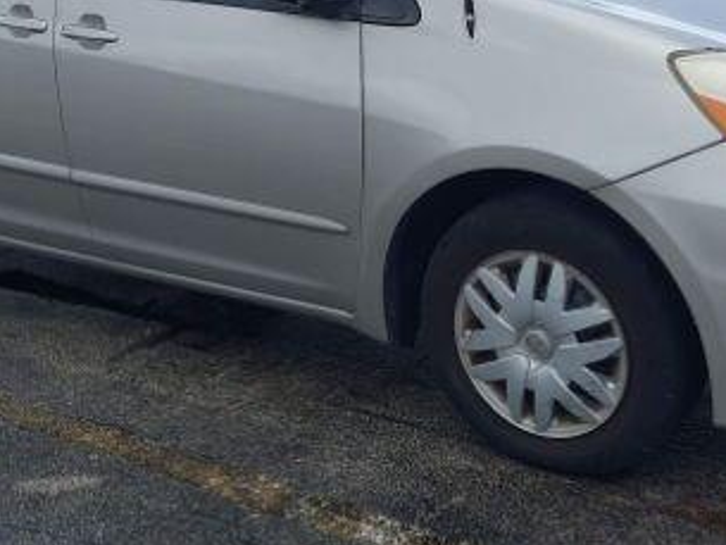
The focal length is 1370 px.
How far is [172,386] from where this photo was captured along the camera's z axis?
4171 millimetres

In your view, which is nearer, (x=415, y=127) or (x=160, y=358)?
(x=415, y=127)

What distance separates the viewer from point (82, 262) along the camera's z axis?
444 cm

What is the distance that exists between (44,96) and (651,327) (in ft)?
6.75

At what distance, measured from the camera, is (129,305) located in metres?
4.90

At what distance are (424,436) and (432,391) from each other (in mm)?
315

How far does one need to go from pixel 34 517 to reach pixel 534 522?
1.23 metres

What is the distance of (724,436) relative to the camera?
354cm

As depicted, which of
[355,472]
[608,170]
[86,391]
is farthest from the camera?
[86,391]

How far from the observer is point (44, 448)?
3831 millimetres

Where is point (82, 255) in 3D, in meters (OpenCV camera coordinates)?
(-0.89, -0.05, 4.38)

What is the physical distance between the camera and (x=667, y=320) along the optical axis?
3.05 m

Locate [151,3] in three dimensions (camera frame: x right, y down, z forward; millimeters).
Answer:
(-594, -755, 3851)

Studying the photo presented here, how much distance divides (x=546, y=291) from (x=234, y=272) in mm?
1055

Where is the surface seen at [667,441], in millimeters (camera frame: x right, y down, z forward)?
(775, 429, 3478)

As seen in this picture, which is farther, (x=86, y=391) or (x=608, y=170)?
(x=86, y=391)

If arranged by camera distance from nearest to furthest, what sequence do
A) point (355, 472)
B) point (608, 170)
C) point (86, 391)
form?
point (608, 170)
point (355, 472)
point (86, 391)

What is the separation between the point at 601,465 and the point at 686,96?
0.92 m

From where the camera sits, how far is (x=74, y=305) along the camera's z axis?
4.97 m

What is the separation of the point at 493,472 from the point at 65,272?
96.9 inches

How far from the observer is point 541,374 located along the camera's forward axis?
10.8ft

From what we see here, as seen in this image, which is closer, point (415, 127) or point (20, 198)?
point (415, 127)

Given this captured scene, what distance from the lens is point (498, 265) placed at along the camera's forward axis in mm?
3284
